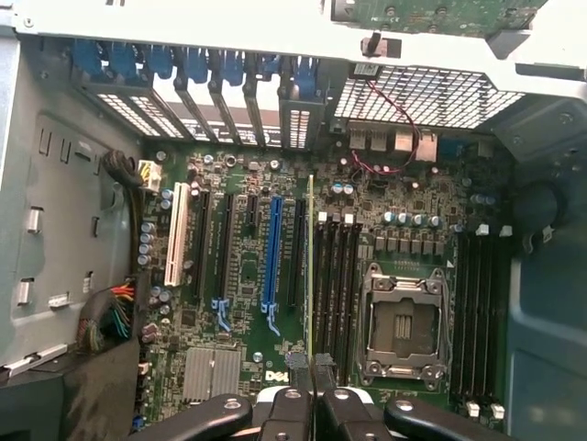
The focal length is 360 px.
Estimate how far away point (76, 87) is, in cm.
21.6
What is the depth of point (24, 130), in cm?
18.0
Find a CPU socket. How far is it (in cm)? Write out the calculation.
Location: (404, 317)
Edges: (400, 378), (407, 278)
Size in pixels = sqrt((407 - 400)**2 + (378 - 278)**2) = 100 px
True size ~ 8.4 cm
Depth = focal length * true size / size in pixels = 360 * 8.4 / 100 = 30.2 cm
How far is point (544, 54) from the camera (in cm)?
18.9
